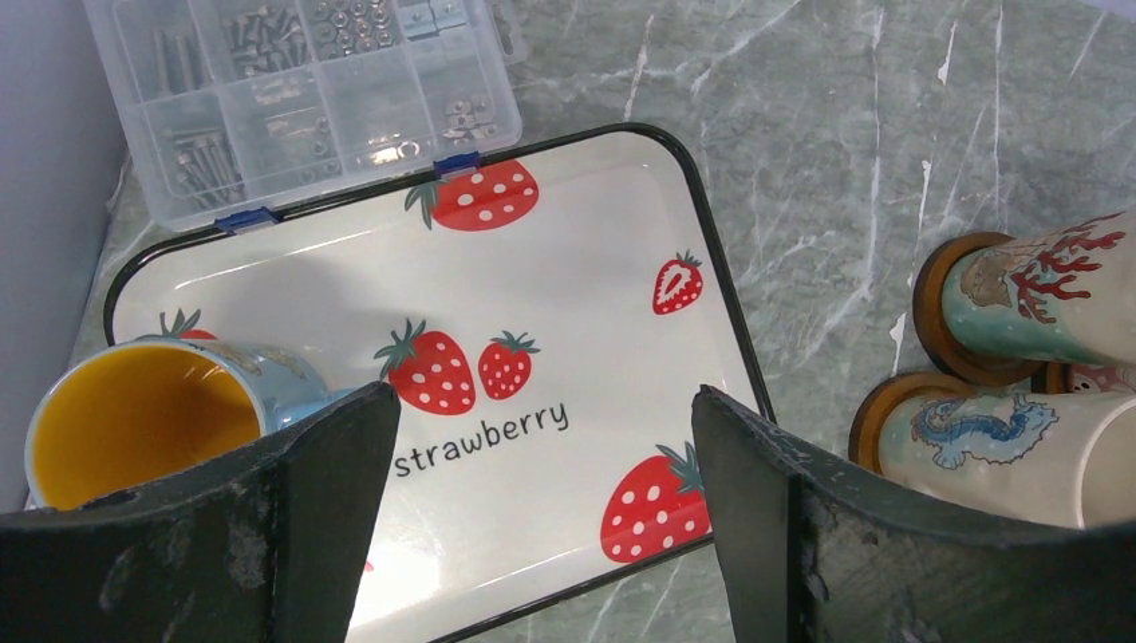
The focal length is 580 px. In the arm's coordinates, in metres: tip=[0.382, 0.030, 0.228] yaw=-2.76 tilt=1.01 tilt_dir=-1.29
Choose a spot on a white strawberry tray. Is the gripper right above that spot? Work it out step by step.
White strawberry tray: at (515, 287)
Going straight down, the gripper lands at: (500, 390)
Gap right in the image ≈ 0.007 m
Gap up in the image ≈ 0.064 m
Image right, in the arm's axes = (cos(yaw), sin(yaw)) = (cos(-2.76), sin(-2.76)) = (-0.928, -0.372)
Image up, in the arm's axes = (-sin(yaw), cos(yaw)) = (0.372, -0.928)
Move = gap right × image right + gap up × image up = 0.007 × (-0.928, -0.372) + 0.064 × (0.372, -0.928) = (0.017, -0.062) m
Target = tip + move = (0.382, 0.030) + (0.017, -0.062) = (0.399, -0.032) m
Distance to move = √(0.017² + (-0.062)²) = 0.064 m
Lined up (within 0.02 m)? 0.064 ≥ 0.02, so no
